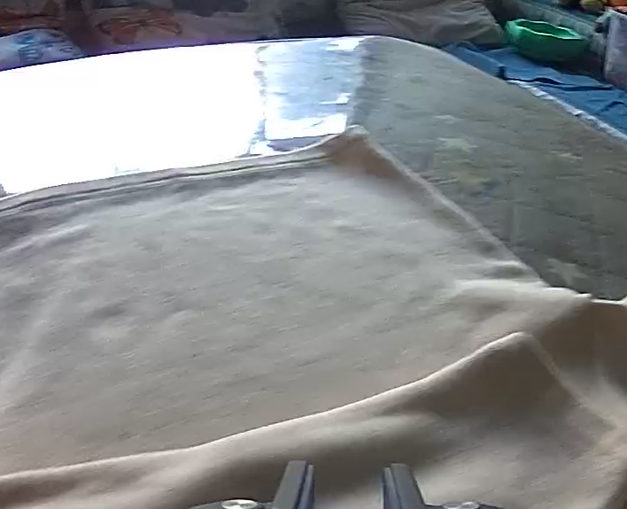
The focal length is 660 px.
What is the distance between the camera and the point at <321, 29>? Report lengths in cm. 209.1
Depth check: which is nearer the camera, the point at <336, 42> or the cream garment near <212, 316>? cream garment near <212, 316>
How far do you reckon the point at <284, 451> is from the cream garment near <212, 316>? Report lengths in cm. 8.6
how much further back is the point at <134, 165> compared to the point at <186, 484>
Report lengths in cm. 21.2
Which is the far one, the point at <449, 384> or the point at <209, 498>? point at <449, 384>
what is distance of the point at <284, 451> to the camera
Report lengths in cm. 19.1
